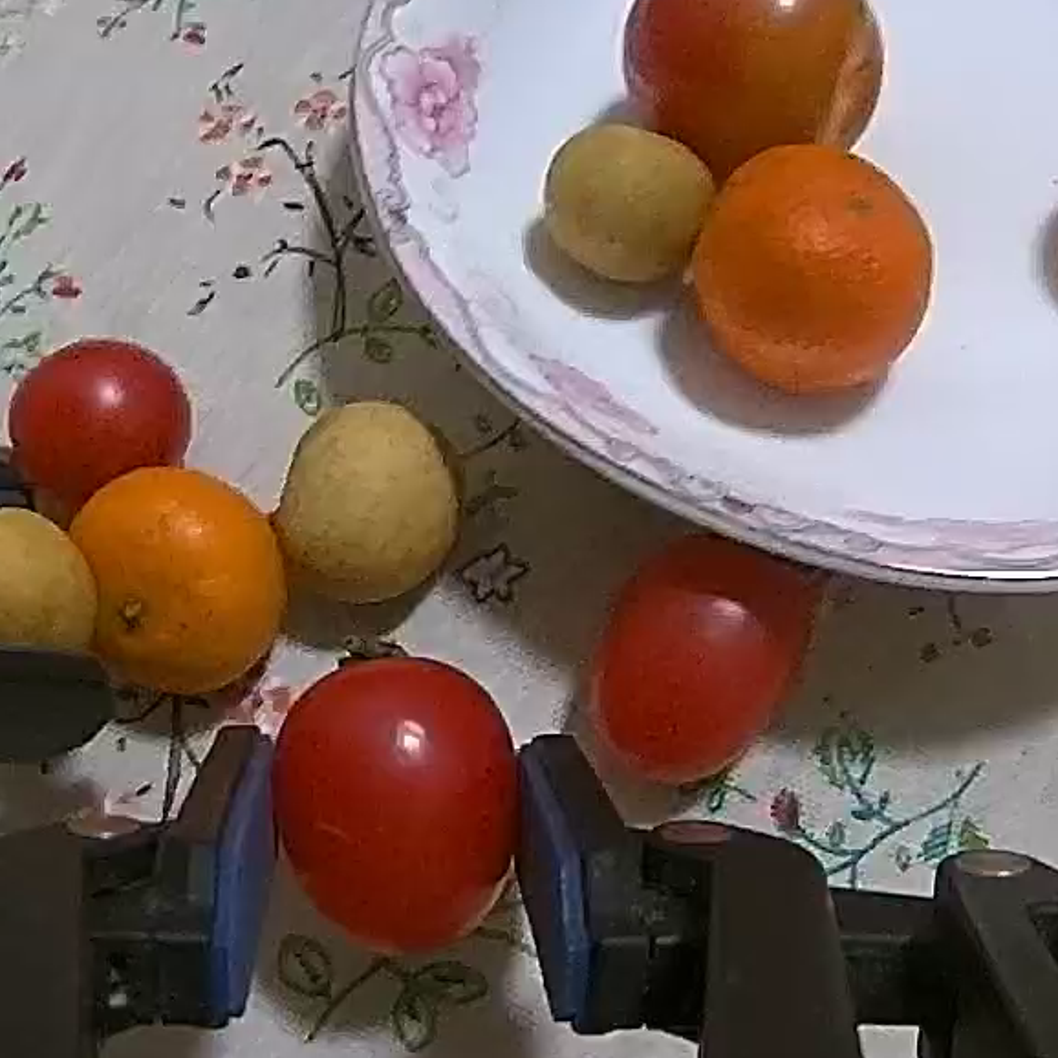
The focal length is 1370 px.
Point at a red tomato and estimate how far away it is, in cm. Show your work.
Location: (394, 798)
Edges: (398, 654), (398, 954)
Apparent size = 954 − 654 = 300 px
True size ≈ 3.3 cm
Distance from the camera = focal length × true size / apparent size = 1370 × 3.3 / 300 = 15.1 cm
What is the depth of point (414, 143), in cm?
21.0
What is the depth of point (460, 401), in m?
0.22
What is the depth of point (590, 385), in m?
0.20
